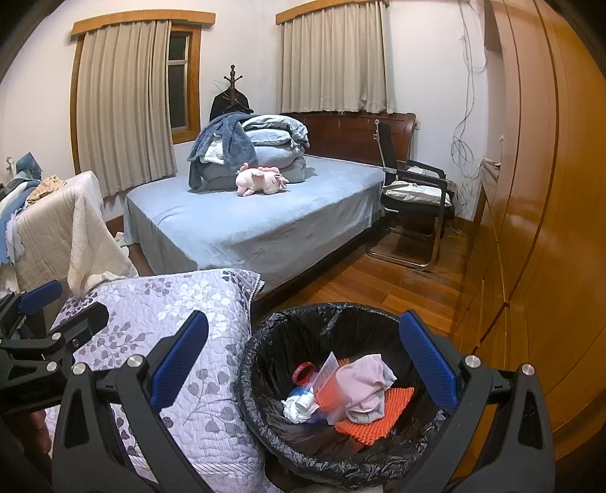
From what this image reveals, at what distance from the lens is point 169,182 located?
179.1 centimetres

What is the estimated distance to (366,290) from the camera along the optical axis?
50.68 inches

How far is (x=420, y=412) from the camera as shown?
0.28 metres

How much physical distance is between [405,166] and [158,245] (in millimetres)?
1783

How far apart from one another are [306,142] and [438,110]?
1344 mm

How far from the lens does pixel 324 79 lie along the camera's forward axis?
211.4cm

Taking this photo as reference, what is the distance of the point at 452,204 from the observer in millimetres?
1323

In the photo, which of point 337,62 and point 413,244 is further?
point 337,62

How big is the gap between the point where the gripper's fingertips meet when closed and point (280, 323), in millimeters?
296

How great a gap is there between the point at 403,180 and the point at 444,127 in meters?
0.88

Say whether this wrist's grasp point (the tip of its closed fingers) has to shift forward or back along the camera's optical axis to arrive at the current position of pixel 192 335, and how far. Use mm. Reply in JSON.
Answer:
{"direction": "back", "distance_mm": 36}

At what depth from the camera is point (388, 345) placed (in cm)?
41.8

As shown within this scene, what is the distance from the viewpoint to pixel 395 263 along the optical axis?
1.52m

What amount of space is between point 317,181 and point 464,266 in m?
1.27

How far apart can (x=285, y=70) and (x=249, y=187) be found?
2167mm

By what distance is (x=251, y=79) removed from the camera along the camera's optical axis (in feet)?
8.30

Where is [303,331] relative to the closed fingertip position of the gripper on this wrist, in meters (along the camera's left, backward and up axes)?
(0.002, -0.293, -0.119)

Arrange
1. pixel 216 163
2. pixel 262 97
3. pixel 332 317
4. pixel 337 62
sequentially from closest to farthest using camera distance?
pixel 332 317 → pixel 216 163 → pixel 337 62 → pixel 262 97

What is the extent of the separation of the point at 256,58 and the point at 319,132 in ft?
5.16

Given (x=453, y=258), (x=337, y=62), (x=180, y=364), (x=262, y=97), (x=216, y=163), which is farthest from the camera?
(x=262, y=97)

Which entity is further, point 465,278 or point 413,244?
point 413,244

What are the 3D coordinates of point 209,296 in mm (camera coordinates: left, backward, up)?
(220, -500, -110)

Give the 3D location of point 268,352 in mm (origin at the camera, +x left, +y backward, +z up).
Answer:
(62, -369, -178)

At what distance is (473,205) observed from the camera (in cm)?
174.6

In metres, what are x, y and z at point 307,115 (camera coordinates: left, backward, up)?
(-0.034, -2.490, 1.608)

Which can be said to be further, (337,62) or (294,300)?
(337,62)

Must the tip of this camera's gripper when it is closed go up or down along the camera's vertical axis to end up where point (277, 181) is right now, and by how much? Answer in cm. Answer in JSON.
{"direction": "up", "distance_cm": 42.7}
